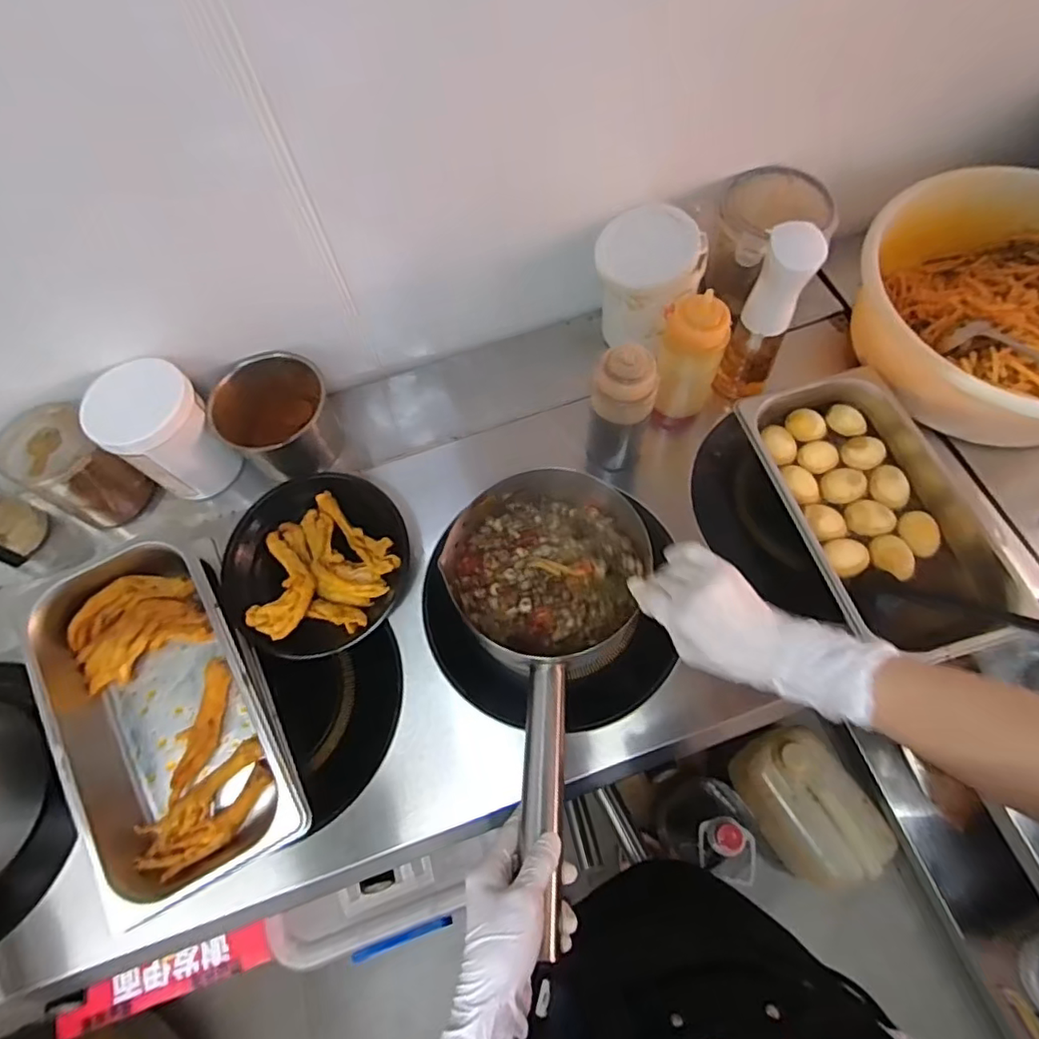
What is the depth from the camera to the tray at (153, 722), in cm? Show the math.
Edge pixels: (107, 557), (218, 881)
Physical size across the view ~ 32.7 cm
Size in the image = sqrt((218 - 107)**2 + (881 - 557)**2) = 342 px
Focal length ~ 590 px
Depth = focal length * physical size / size in the image = 590 * 32.7 / 342 = 56.4 cm
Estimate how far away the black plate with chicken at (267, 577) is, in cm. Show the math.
Edge pixels: (221, 565), (411, 565)
Physical size across the view ~ 19.9 cm
Size in the image = 411 - 221 = 190 px
Depth = focal length * physical size / size in the image = 590 * 19.9 / 190 = 61.8 cm
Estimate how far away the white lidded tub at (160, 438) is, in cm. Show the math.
Edge pixels: (95, 378), (239, 474)
Physical size across the view ~ 19.9 cm
Size in the image = sqrt((239 - 95)**2 + (474 - 378)**2) = 173 px
Depth = focal length * physical size / size in the image = 590 * 19.9 / 173 = 67.9 cm
